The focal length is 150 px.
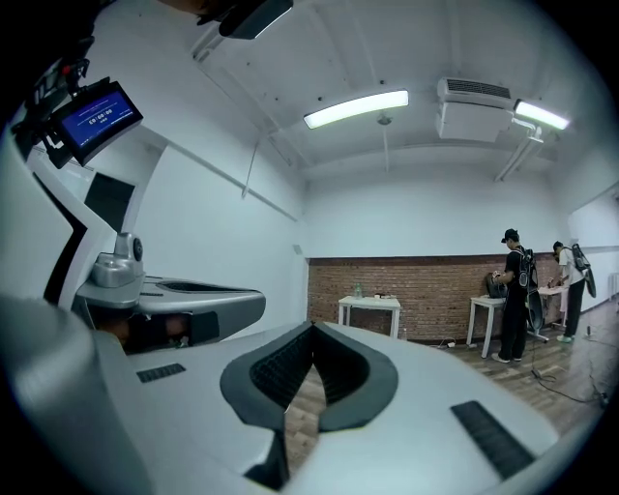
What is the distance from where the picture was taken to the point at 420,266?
203.8 centimetres

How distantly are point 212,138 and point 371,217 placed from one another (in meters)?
2.590

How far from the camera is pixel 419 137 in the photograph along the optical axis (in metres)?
1.765

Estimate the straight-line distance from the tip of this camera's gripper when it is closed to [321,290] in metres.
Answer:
2.708

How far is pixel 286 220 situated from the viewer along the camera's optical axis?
8.451 ft

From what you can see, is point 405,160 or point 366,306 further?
point 405,160

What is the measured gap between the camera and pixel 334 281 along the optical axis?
263.7 cm

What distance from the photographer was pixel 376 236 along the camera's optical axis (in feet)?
7.602

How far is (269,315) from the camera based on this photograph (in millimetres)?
2099

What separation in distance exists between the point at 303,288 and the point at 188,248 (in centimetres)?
203.6

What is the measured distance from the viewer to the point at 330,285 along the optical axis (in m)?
2.654

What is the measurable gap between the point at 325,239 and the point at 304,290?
107.0 cm

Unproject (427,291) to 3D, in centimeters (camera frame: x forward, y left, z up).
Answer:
(191.3, -179.2, -64.0)

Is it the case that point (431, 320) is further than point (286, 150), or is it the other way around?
point (286, 150)

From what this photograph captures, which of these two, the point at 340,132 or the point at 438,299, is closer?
the point at 438,299

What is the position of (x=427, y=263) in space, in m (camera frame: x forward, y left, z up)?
(1.992, -1.828, -0.204)

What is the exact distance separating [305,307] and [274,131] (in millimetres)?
3126

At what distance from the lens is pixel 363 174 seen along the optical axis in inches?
102.92

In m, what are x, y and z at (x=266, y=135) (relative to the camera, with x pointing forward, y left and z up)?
(1.899, 0.720, 1.802)

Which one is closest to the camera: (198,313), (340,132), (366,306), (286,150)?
(198,313)

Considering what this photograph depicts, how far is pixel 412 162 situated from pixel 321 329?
10.619 feet

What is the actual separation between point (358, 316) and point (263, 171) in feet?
9.167

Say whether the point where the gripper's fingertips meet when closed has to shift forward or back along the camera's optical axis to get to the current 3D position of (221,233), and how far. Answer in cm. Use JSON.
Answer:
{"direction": "forward", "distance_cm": 138.9}

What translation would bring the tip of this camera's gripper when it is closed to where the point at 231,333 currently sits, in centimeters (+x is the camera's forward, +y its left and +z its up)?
(-1.5, 5.3, -0.8)

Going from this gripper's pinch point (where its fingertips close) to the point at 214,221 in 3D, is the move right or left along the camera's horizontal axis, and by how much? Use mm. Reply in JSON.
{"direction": "left", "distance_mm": 1071}

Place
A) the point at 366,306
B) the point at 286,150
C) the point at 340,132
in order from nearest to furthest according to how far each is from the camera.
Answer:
the point at 366,306
the point at 340,132
the point at 286,150

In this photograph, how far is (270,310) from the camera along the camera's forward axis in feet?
7.004
